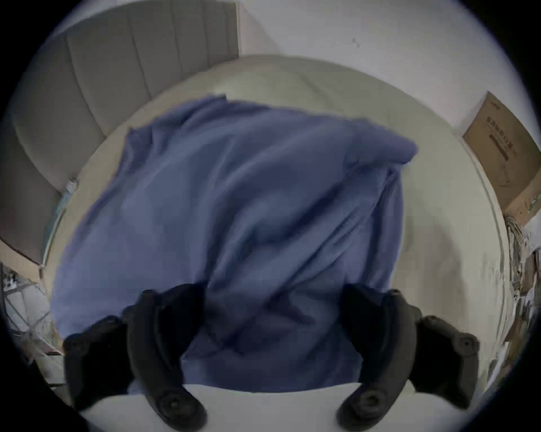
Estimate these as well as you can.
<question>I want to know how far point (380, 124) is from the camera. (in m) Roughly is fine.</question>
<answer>0.19 m.</answer>
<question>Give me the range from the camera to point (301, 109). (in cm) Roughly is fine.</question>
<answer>19 cm.</answer>
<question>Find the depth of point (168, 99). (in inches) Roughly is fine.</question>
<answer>9 in.</answer>
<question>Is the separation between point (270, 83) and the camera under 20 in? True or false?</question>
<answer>True.</answer>
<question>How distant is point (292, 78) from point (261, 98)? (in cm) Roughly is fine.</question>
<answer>16 cm.</answer>
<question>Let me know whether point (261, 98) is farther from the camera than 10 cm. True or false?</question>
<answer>True.</answer>
